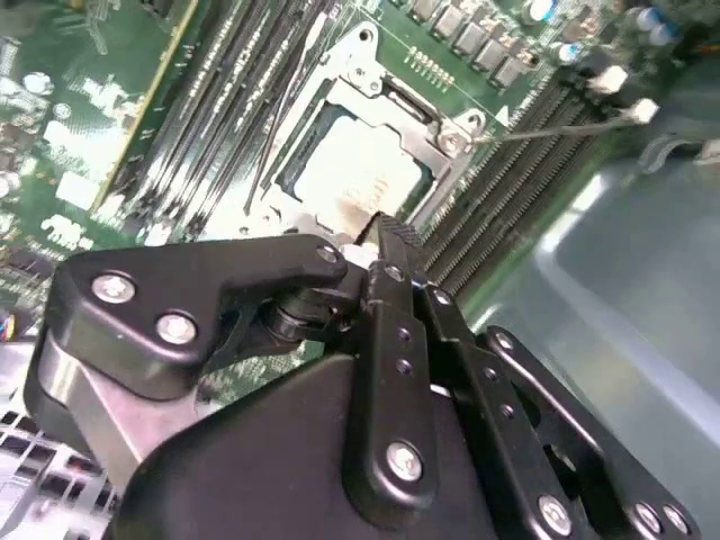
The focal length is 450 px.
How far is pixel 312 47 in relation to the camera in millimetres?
171

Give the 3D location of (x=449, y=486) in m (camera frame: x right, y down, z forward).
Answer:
(0.015, 0.036, 0.073)

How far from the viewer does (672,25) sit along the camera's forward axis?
180 millimetres

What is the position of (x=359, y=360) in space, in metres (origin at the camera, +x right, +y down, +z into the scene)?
(0.000, 0.019, 0.090)

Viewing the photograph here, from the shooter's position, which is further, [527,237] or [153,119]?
[527,237]

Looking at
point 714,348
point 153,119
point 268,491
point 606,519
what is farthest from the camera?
point 153,119

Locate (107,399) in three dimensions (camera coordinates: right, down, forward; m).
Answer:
(-0.038, 0.020, 0.067)

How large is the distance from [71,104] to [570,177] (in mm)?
213

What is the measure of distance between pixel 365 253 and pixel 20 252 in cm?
16.0

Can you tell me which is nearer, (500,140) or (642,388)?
(642,388)

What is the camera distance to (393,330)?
0.10 meters

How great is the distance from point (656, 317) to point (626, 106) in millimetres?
87

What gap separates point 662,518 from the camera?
0.275 ft

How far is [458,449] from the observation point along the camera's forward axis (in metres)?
0.08

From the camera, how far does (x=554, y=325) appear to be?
18.6cm

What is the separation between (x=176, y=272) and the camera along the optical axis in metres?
0.08

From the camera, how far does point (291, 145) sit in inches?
7.25

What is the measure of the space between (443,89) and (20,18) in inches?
6.24

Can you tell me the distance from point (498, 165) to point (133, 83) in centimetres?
15.4

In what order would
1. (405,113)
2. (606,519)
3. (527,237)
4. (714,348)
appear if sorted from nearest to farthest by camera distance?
1. (606,519)
2. (714,348)
3. (405,113)
4. (527,237)

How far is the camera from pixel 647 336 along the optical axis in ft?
0.49

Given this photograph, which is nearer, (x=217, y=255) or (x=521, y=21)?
(x=217, y=255)

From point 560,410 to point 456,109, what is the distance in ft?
0.42
